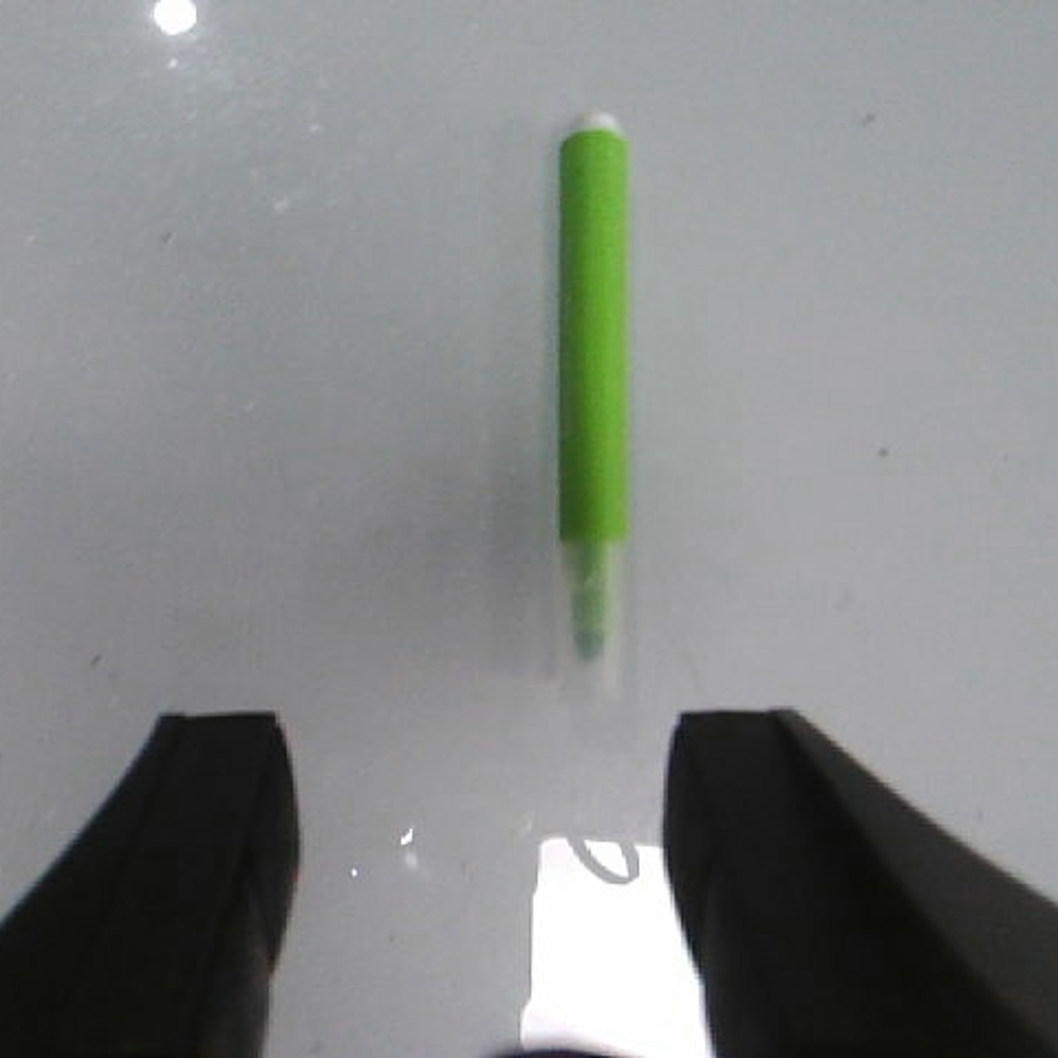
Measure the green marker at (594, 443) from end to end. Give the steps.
Actual span ≈ 13.1 cm
Edges: (594, 117), (594, 660)
Span in pixels = 660 - 117 = 543 px
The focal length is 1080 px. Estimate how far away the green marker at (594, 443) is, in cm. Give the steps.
Depth = focal length × actual span / span in pixels = 1080 × 13.1 / 543 = 26.1 cm
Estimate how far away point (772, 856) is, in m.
0.091
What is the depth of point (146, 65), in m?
0.269
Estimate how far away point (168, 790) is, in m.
0.098
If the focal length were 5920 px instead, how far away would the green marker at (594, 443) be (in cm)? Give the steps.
Depth = focal length × actual span / span in pixels = 5920 × 13.1 / 543 = 142.8 cm
